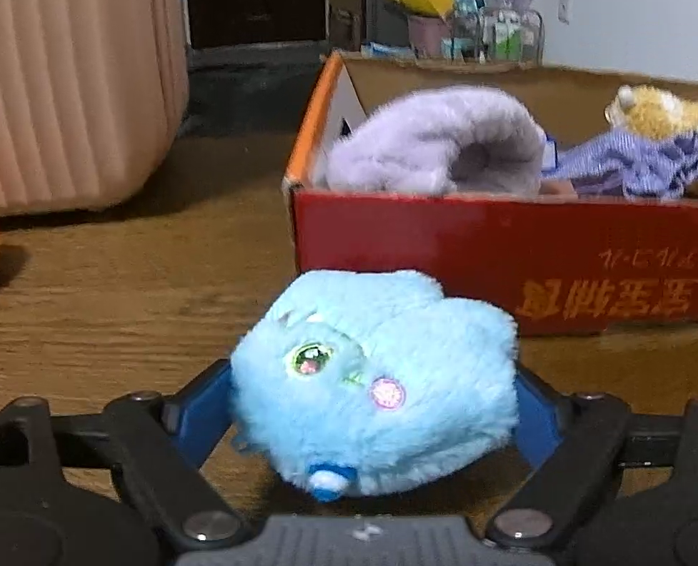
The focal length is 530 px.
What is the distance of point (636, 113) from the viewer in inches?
11.67

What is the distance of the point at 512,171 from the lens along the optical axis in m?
0.229

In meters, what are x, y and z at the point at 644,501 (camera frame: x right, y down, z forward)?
(0.040, 0.031, 0.061)

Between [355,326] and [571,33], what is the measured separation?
5.606ft

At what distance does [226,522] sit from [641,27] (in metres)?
1.432

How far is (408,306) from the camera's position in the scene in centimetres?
15.2

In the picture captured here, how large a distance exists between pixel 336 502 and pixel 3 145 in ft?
0.905

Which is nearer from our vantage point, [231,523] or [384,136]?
[231,523]

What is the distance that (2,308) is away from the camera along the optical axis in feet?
0.796

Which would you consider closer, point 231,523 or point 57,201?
point 231,523

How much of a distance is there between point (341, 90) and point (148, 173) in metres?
0.133

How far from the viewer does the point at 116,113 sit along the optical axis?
0.269 meters

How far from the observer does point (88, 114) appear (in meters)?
0.266

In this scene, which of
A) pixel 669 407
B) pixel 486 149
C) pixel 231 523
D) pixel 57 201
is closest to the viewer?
pixel 231 523

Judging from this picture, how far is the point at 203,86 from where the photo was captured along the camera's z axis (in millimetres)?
1065

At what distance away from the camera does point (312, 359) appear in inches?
5.32

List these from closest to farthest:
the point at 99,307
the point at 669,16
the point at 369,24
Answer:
the point at 99,307 → the point at 669,16 → the point at 369,24

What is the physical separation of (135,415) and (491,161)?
187 mm

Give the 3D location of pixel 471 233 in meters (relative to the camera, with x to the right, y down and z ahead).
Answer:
(0.044, -0.018, 0.188)

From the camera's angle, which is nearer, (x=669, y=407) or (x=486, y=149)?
(x=669, y=407)

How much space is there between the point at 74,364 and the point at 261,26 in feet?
15.024

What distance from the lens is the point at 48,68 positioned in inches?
9.69

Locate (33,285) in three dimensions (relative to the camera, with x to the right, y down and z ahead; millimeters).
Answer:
(-175, 5, 259)
